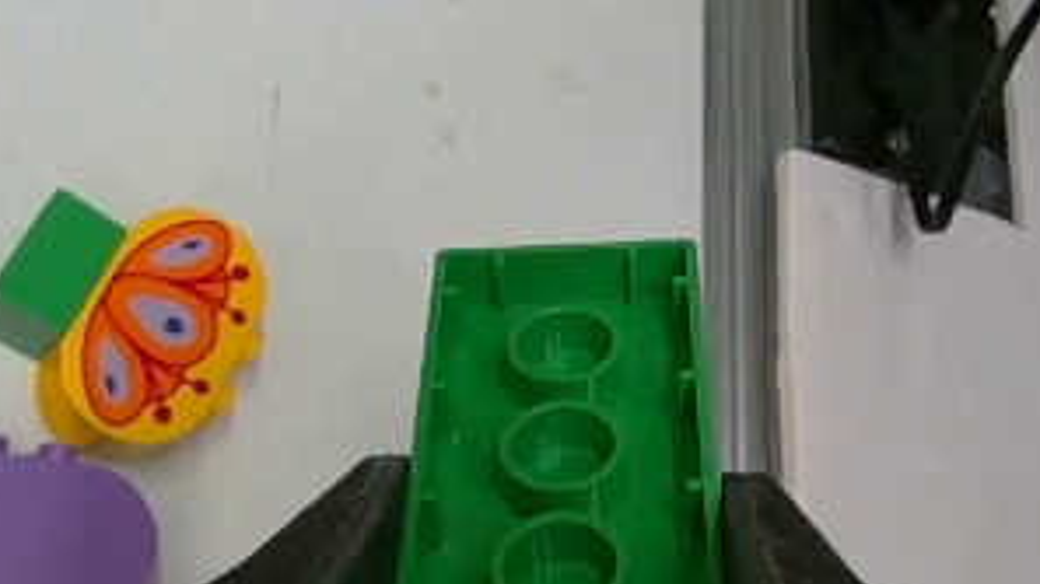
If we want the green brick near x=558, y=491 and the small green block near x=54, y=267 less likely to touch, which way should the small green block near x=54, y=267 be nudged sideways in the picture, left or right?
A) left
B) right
A) left

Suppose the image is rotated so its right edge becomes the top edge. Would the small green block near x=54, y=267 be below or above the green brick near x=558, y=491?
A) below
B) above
A) below

